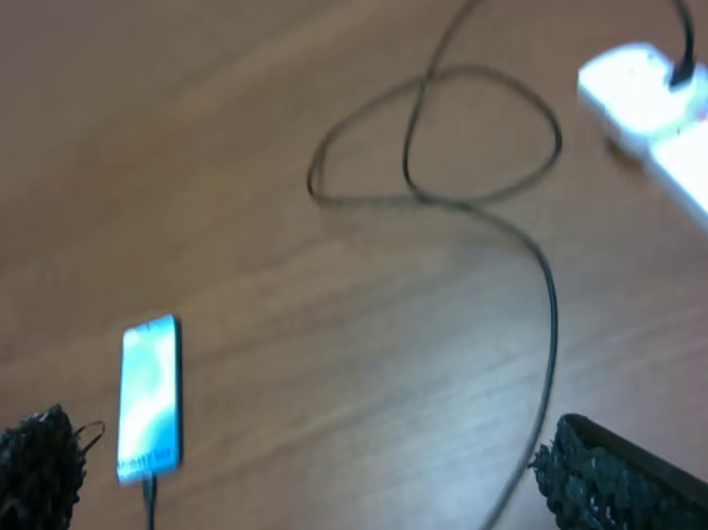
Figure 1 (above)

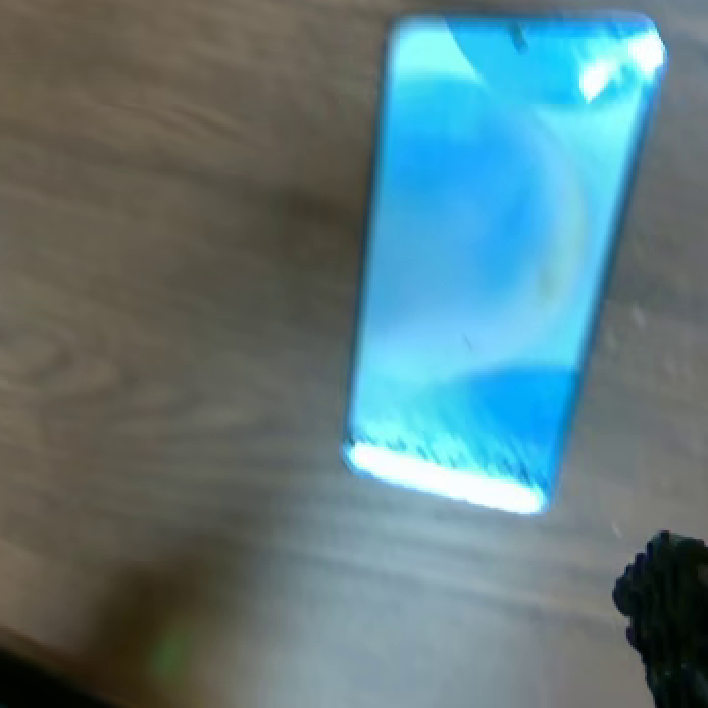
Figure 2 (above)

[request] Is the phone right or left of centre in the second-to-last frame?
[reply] left
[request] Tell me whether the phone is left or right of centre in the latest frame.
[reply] right
